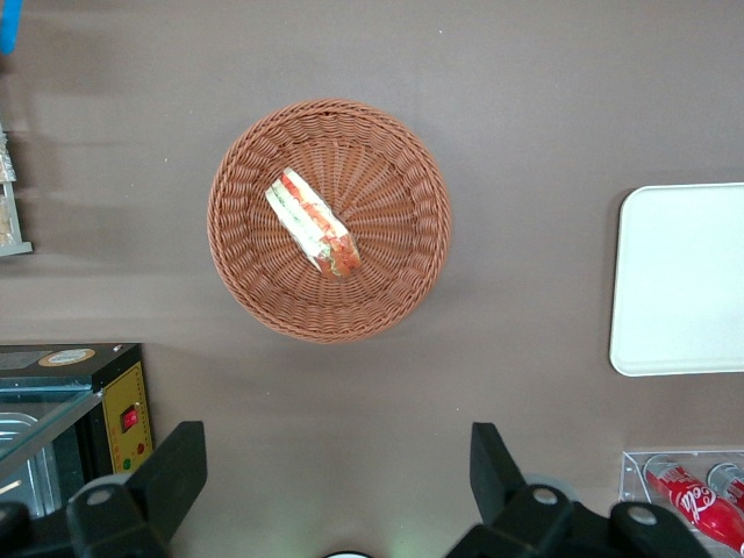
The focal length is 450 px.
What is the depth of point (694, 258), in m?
0.610
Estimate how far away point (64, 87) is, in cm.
56.0
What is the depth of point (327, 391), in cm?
64.9
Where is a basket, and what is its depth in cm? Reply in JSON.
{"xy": [251, 280], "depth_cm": 58.0}
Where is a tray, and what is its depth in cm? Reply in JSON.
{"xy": [686, 280], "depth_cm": 61.6}
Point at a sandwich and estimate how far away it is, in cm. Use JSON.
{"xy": [313, 221], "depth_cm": 49.4}
